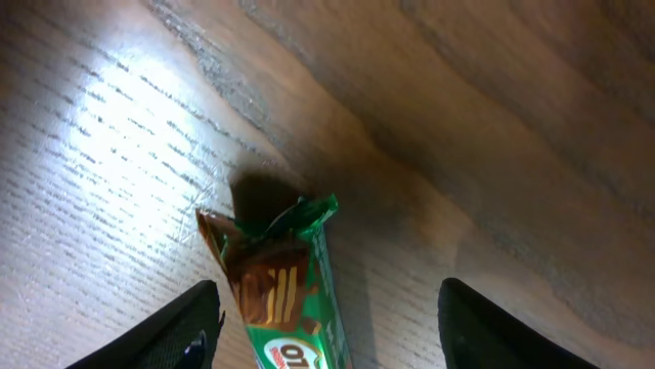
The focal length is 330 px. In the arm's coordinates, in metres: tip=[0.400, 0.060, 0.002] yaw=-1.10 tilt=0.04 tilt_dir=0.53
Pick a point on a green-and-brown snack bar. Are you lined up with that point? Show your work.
Green-and-brown snack bar: at (281, 287)
Going straight down, the gripper lands at: (323, 305)
Gap right in the image ~ -0.011 m
Gap up in the image ~ 0.012 m
Image right, in the arm's axes = (cos(yaw), sin(yaw)) = (cos(-1.10), sin(-1.10)) = (0.454, -0.891)
Image up, in the arm's axes = (-sin(yaw), cos(yaw)) = (0.891, 0.454)
Move = gap right * image right + gap up * image up = -0.011 * (0.454, -0.891) + 0.012 * (0.891, 0.454) = (0.006, 0.015) m
New position = tip + move = (0.400, 0.060) + (0.006, 0.015) = (0.406, 0.075) m
Length of the move = sqrt(0.006**2 + 0.015**2) = 0.016 m
Lined up (within 0.02 m)? 0.016 < 0.02, so yes
